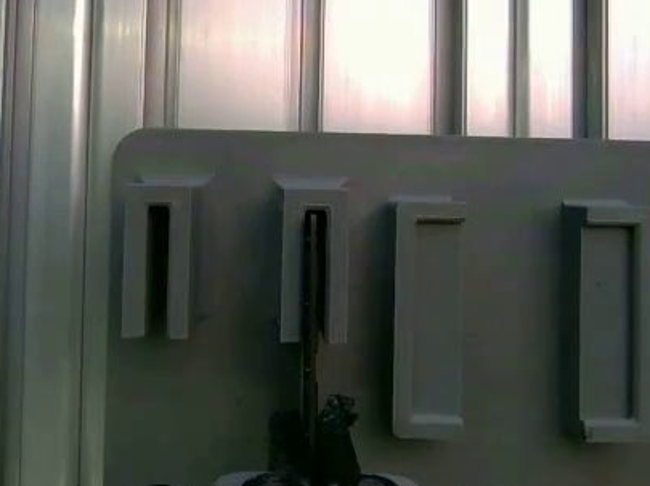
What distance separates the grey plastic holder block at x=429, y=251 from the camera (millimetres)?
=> 159 millimetres or so.
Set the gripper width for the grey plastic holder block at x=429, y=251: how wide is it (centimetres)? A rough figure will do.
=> 2 centimetres or so.
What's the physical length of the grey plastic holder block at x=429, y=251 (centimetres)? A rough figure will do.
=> 6 centimetres.
